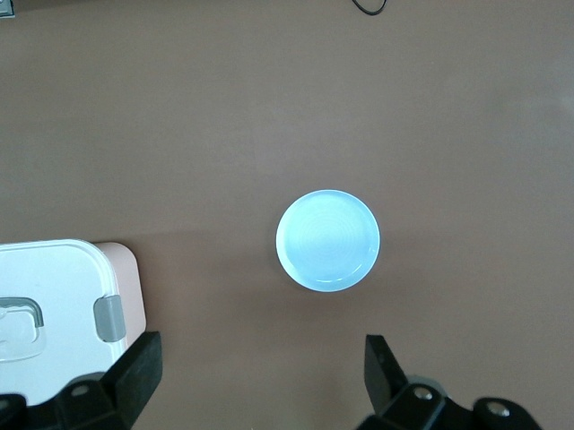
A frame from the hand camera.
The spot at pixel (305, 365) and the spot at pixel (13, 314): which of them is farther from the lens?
The spot at pixel (305, 365)
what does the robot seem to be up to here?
it looks like the gripper is hovering over the surface, maybe about to pick up or move the round dish or the box.
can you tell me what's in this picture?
a round light blue plate sits on a plain grey-brown surface, with a white lidded box with grey clips at the left and parts of a black gripper along the bottom.
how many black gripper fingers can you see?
two
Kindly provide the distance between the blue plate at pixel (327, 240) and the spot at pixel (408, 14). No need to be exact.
42 cm
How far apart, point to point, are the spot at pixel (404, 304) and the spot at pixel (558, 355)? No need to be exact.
31 cm
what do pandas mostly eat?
bamboo
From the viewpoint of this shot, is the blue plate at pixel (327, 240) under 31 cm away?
Nope
